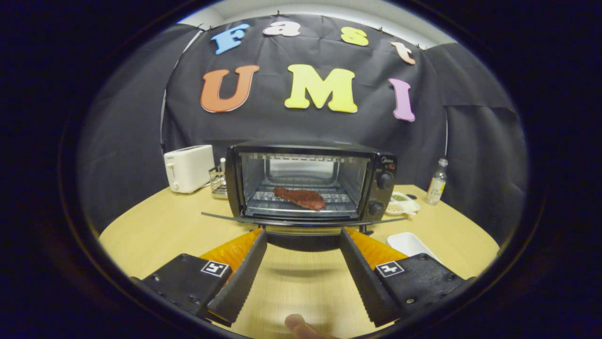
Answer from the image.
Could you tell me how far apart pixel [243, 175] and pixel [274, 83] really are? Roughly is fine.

0.58 m

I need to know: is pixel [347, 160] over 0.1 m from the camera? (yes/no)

yes

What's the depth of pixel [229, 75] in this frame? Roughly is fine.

0.54 m

